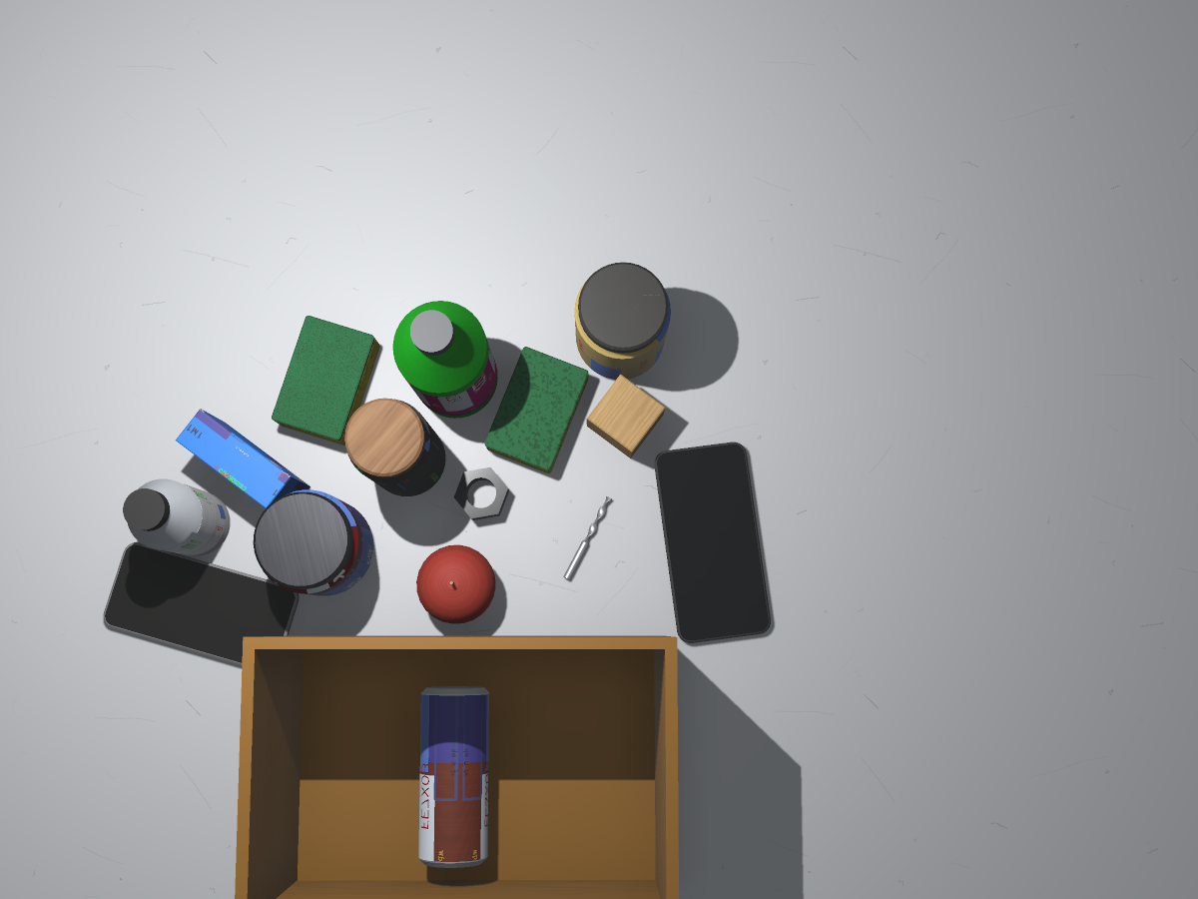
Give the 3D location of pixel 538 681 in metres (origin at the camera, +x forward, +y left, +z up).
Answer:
(1.142, 0.049, -0.187)

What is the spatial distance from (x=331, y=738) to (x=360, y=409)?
28.4 cm

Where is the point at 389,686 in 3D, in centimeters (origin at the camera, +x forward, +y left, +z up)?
(114.1, 16.8, -19.1)

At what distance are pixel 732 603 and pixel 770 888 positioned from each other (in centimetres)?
22.6

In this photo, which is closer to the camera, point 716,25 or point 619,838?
point 619,838

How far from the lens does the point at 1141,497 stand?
116.6cm

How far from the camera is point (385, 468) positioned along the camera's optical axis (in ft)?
3.365

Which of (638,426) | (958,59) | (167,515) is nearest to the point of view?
(167,515)

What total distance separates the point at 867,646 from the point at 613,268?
14.58 inches

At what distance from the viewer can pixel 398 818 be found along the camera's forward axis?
1.128 meters

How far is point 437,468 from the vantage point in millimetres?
1125

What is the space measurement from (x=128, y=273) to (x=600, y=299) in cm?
41.4

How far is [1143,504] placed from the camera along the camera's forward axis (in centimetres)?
116.6

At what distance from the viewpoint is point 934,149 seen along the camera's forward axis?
120.3 cm

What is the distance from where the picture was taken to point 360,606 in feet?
3.779

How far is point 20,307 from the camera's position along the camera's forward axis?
3.875 ft

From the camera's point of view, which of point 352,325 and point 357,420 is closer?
point 357,420
